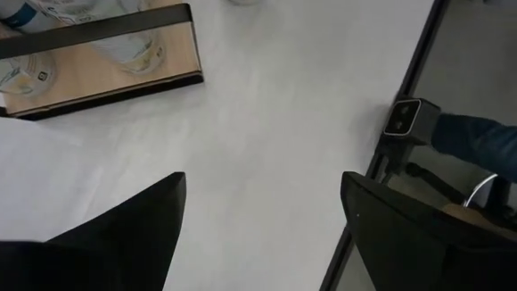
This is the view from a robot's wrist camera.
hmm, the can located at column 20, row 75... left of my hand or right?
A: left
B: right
A
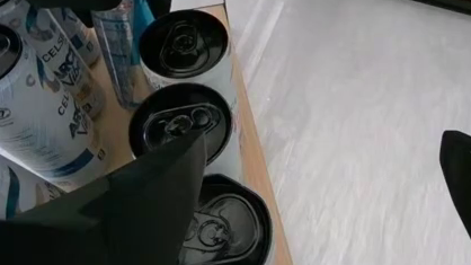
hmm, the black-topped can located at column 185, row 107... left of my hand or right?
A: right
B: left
B
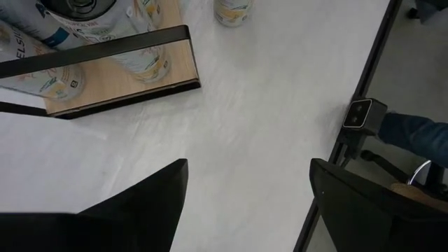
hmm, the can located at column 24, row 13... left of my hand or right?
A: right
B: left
B
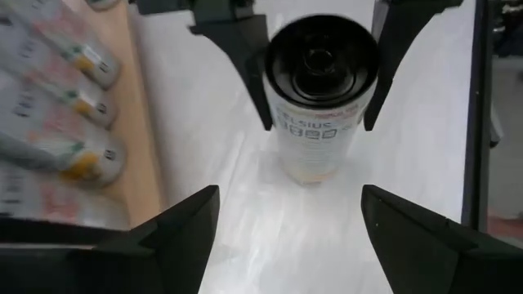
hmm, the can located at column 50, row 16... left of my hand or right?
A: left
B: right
A
